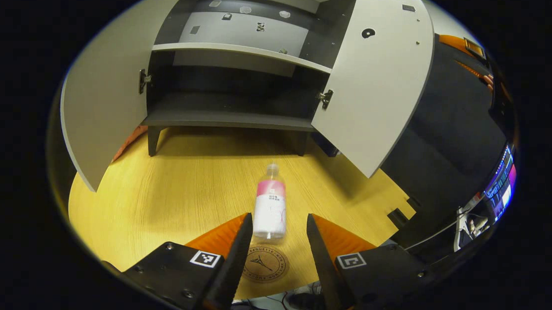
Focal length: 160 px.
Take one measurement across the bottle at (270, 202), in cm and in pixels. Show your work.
Real size ~ 4.9 cm
Endpoints: (255, 202), (285, 202)
Apparent size = 285 - 255 = 30 px
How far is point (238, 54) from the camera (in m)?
0.465
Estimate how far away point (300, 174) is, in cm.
45.3
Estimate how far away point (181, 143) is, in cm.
41.2
